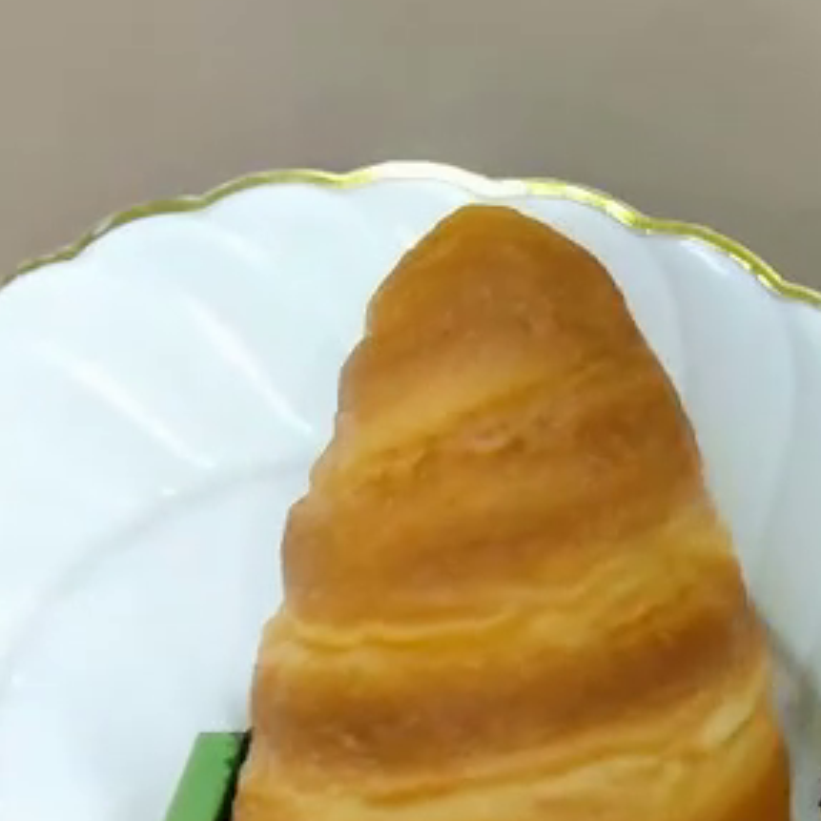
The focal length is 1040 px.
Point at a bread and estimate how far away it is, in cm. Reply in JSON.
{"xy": [510, 816], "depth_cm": 10.4}
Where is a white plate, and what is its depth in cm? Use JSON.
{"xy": [32, 599], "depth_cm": 14.4}
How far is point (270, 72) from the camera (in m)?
0.143
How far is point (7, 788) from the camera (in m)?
0.150
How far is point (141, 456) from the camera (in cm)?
14.0
